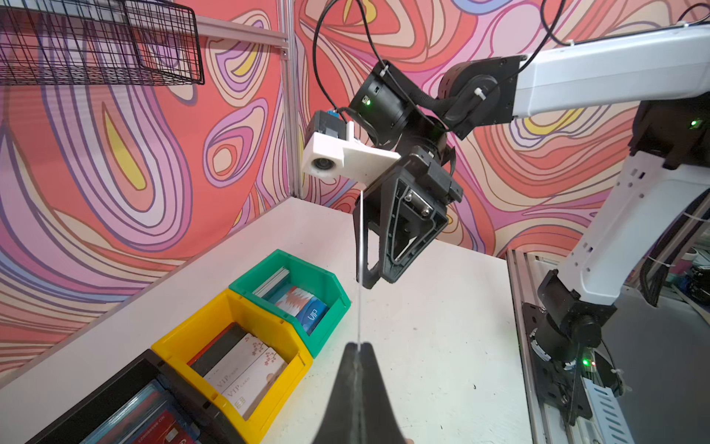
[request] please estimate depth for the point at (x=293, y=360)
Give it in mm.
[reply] 363 mm
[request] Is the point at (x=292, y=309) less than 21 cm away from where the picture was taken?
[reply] no
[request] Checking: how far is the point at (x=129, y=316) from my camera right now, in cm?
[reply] 45.7 cm
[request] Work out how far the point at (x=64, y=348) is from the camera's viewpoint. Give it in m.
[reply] 0.405 m
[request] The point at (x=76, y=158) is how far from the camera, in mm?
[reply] 403 mm
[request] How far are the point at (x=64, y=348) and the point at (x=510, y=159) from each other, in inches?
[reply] 37.3 in
